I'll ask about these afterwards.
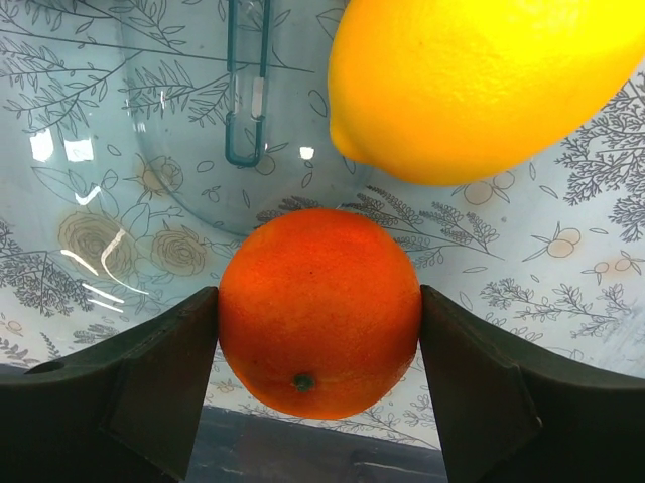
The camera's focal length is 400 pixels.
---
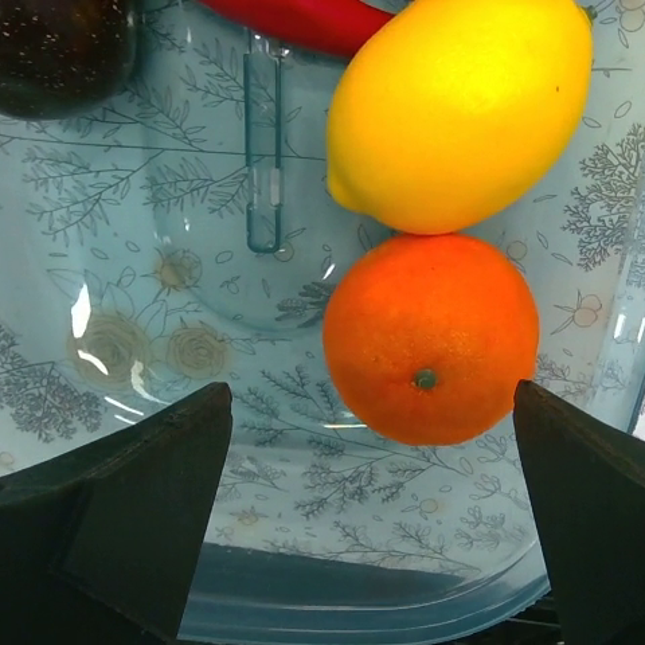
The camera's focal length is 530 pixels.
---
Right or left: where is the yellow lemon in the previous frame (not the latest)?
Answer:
right
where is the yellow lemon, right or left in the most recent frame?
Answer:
right
